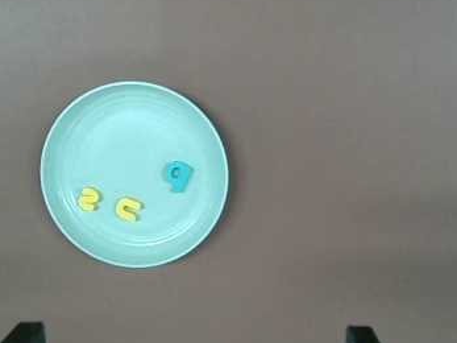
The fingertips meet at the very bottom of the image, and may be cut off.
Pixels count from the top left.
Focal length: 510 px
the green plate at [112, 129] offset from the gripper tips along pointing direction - 39.2 cm
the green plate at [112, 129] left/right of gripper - left
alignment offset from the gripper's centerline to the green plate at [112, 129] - left: 11.6 cm, then up: 3.8 cm
